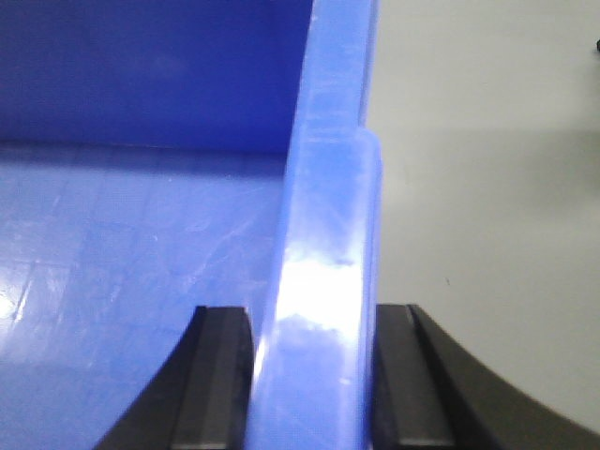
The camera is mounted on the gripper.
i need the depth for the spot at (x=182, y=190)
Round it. Roughly 12 in from the viewpoint.
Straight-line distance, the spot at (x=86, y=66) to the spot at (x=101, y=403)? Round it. I get 8 in.
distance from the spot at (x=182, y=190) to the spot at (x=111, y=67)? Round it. About 3 in, straight-line.
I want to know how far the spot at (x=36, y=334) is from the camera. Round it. Its depth is about 11 in.
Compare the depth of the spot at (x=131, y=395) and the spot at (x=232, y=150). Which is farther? Probably the spot at (x=232, y=150).
